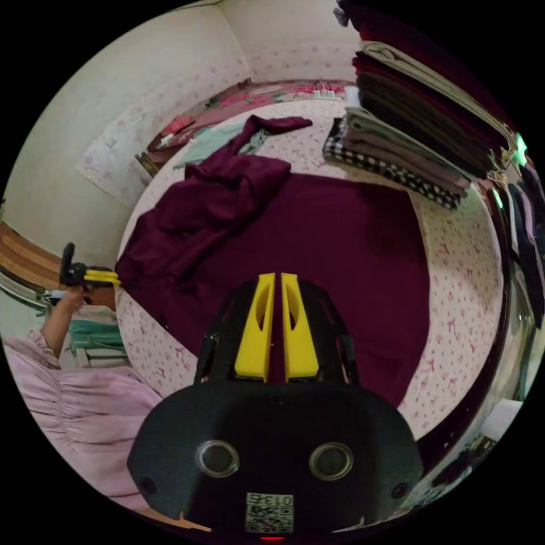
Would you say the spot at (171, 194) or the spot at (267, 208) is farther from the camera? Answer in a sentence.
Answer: That would be the spot at (171, 194).
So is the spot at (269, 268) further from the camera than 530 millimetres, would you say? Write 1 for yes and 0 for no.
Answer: 0
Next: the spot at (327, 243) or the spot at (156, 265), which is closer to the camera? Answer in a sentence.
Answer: The spot at (327, 243) is closer to the camera.
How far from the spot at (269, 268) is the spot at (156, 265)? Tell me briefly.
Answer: About 259 millimetres, straight-line.
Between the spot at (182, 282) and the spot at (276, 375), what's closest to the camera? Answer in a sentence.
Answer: The spot at (276, 375) sits closer.
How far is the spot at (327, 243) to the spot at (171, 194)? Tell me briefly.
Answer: Estimated: 453 millimetres.
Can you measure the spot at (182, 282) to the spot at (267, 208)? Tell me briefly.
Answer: Around 209 millimetres, point to point.
